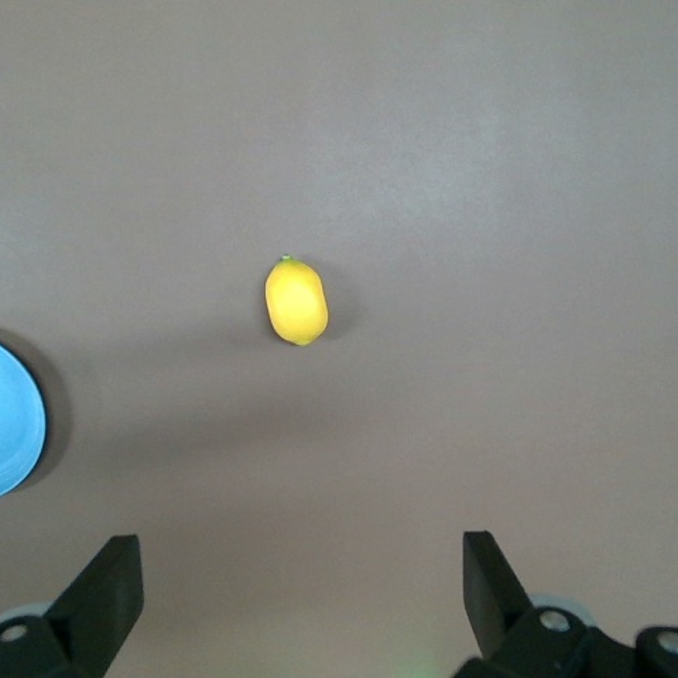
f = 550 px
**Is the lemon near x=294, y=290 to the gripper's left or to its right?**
Left.

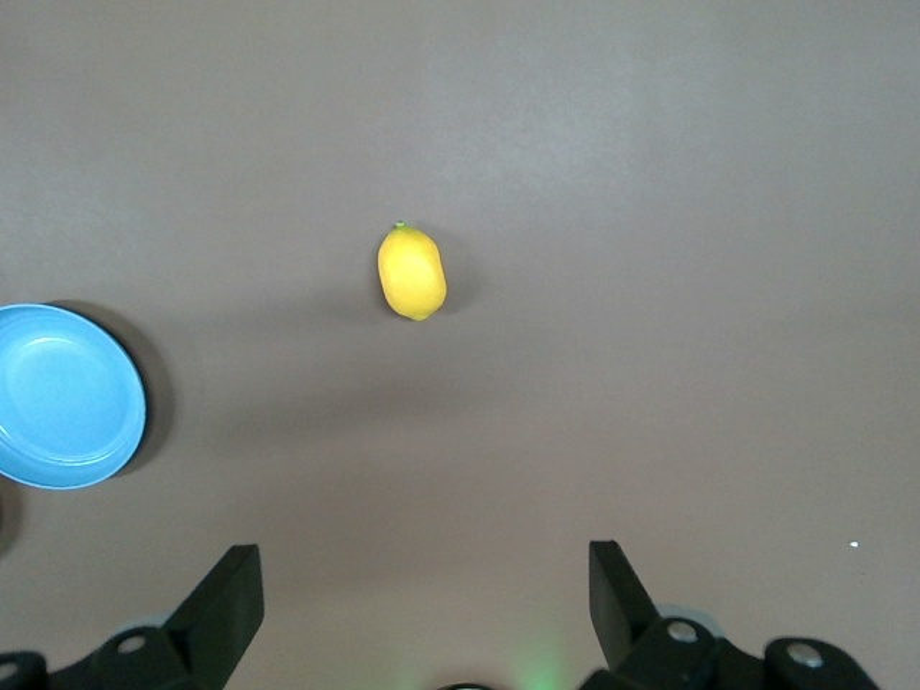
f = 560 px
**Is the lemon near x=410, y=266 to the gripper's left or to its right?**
Left.

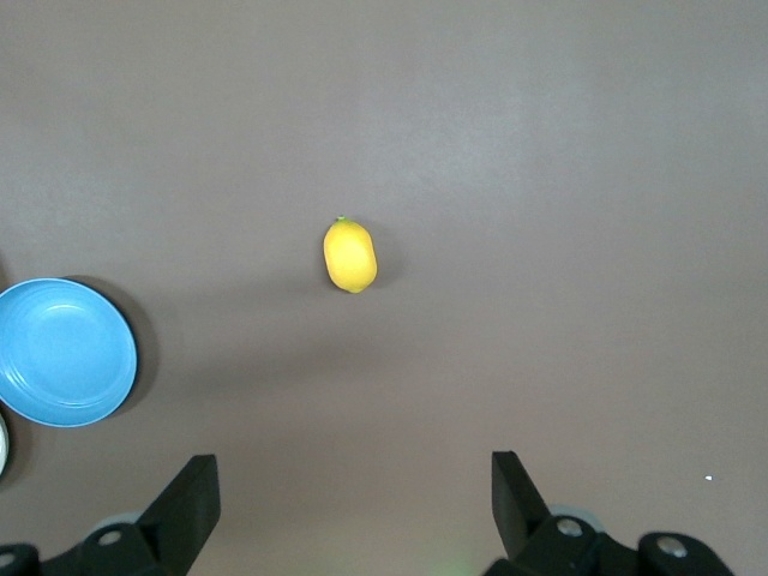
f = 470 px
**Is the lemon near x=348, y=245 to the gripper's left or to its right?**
Left.

